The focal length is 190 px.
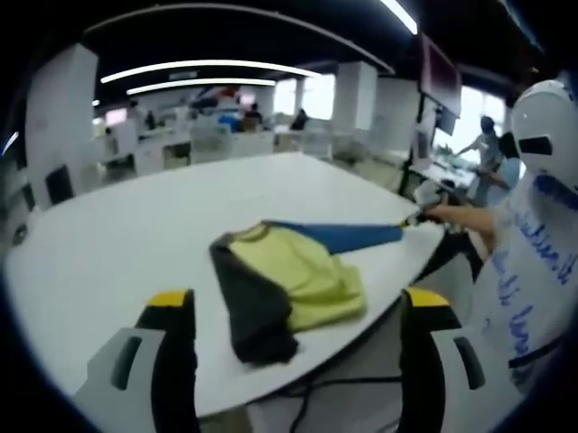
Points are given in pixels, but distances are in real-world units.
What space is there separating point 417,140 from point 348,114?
3666 millimetres

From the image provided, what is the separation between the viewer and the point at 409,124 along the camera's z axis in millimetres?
3820

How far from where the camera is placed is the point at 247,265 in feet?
1.303

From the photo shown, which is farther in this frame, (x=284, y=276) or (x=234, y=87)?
(x=234, y=87)

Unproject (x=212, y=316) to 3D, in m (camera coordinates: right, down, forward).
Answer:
(-0.154, 0.192, 0.290)

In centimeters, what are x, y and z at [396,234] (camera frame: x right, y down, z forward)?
(32.9, 7.5, 56.8)

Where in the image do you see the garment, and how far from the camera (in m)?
[284, 289], 0.334 m

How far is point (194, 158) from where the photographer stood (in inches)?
69.70

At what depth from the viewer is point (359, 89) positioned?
3.546m

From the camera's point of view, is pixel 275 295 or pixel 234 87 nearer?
pixel 275 295

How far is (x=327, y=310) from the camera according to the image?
310mm

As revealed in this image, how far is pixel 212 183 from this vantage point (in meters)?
0.809

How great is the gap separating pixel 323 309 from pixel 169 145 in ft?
8.610

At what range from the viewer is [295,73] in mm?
4992

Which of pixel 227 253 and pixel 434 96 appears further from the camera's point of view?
pixel 434 96

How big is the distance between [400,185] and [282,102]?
19.148 feet

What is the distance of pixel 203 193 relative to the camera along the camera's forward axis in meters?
0.715

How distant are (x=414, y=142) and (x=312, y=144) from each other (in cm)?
192.5
